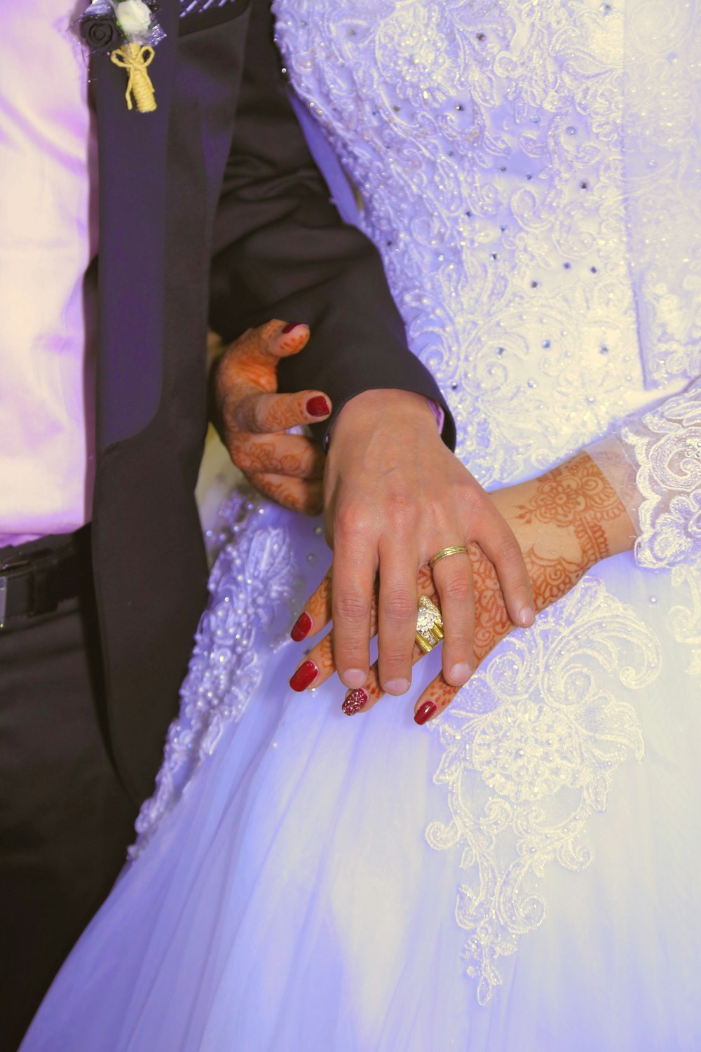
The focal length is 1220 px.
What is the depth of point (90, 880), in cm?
96.1
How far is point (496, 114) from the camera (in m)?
0.814
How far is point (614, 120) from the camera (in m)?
0.797
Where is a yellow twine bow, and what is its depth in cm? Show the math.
Location: (137, 75)
Edges: (130, 44), (146, 113)
Span in the image = sqrt((146 - 130)^2 + (113 - 44)^2) = 71 px
Actual span: about 4.3 cm
Distance from the camera = focal length * actual span / span in the image = 1220 * 4.3 / 71 = 73.9 cm
